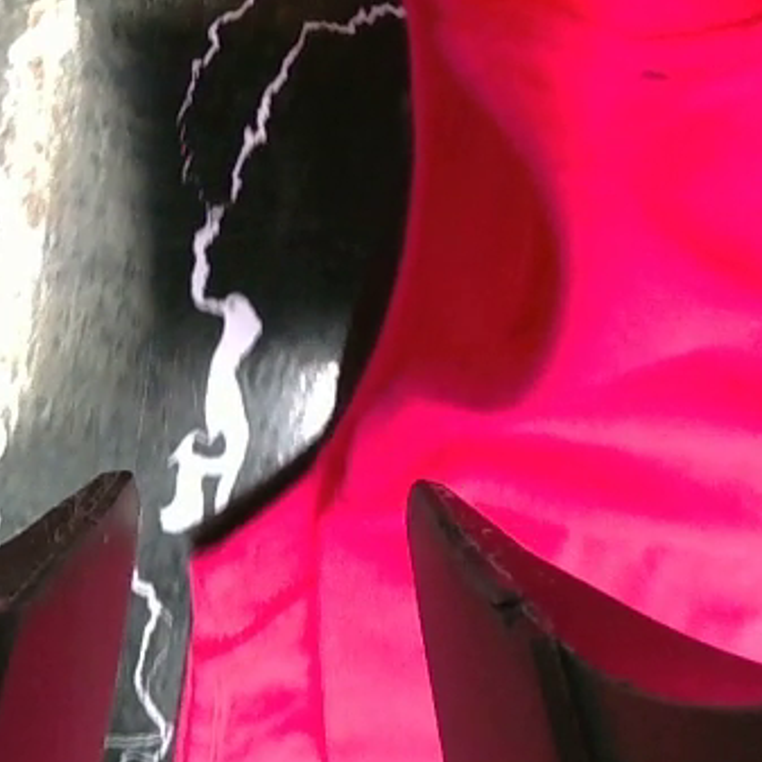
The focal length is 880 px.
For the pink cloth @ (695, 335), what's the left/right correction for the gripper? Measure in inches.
Right 2.9 inches.
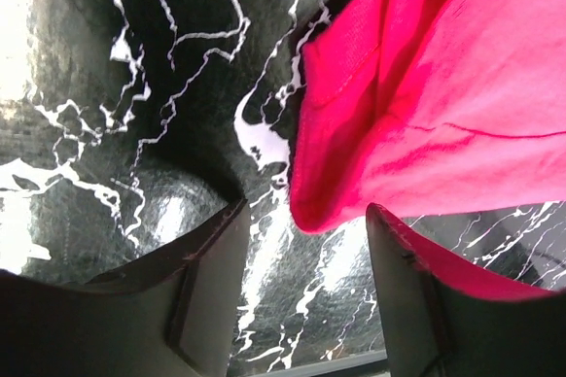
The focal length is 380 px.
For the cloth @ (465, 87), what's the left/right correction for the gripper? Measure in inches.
Right 2.2 inches.
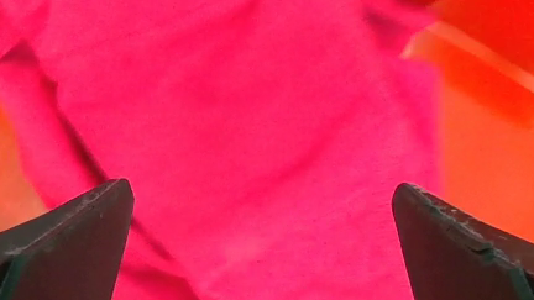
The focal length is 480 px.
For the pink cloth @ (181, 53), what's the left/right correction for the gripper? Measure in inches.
Left 1.5 inches.
